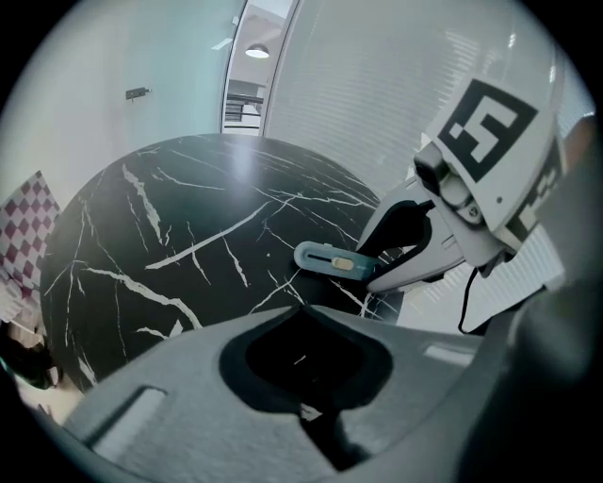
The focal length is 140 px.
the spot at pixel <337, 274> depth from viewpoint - 153 millimeters
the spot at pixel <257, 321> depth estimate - 80 millimeters
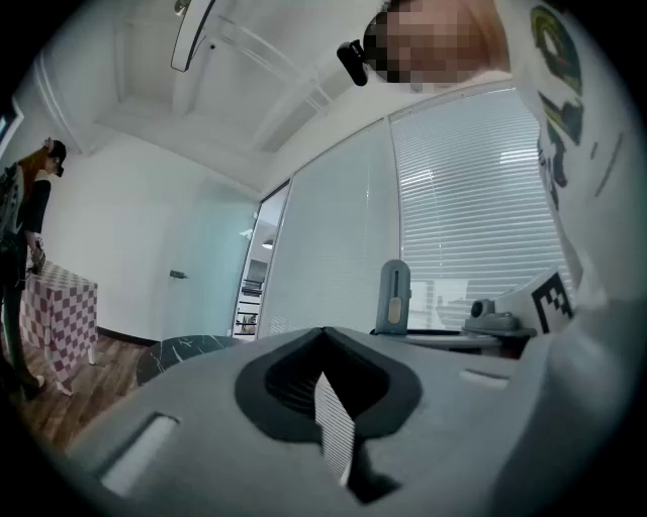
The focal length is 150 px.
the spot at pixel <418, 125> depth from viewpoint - 699 millimeters
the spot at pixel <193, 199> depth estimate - 1635 millimeters
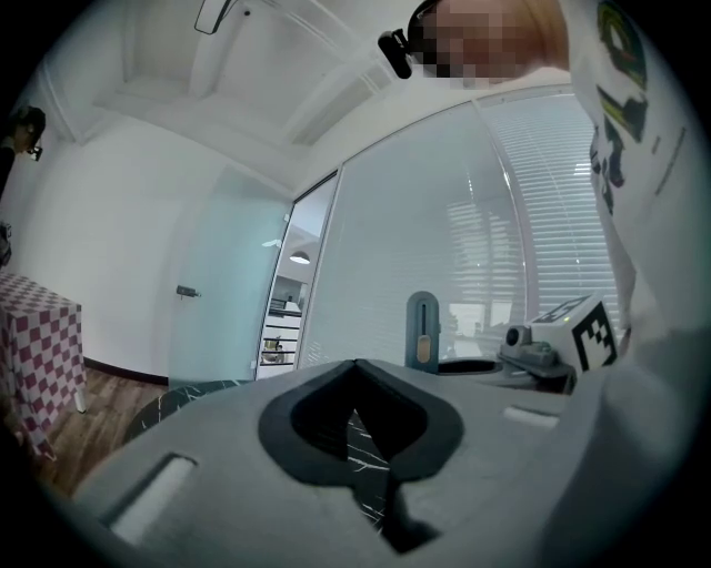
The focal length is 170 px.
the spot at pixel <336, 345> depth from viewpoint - 873 millimeters
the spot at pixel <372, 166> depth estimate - 1058 millimeters
